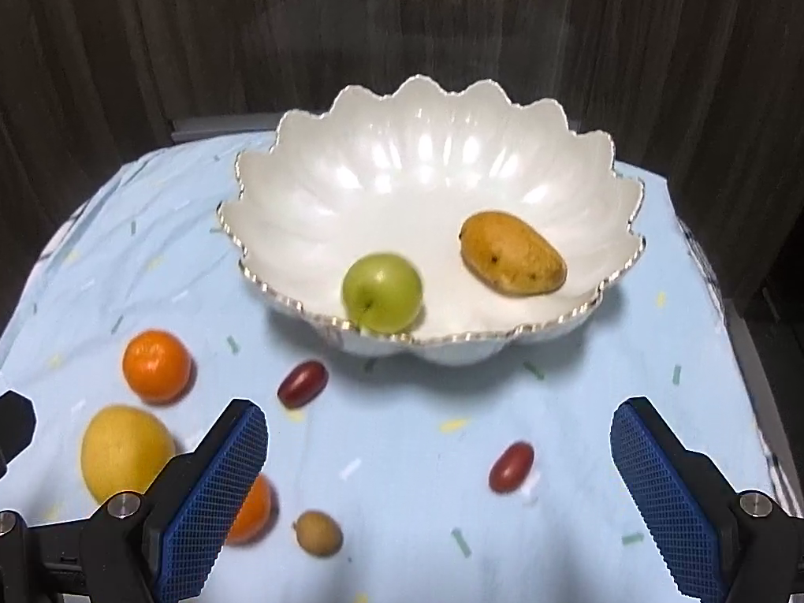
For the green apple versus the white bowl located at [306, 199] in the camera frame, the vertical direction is down.
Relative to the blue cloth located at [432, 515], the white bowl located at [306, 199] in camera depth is farther.
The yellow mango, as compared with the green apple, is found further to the right in the image.
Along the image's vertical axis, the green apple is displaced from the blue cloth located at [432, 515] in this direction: up.
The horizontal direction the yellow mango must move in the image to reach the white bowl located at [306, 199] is left.
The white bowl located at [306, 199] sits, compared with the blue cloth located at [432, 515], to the left in the photo.
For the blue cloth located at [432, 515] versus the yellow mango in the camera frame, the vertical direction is down.
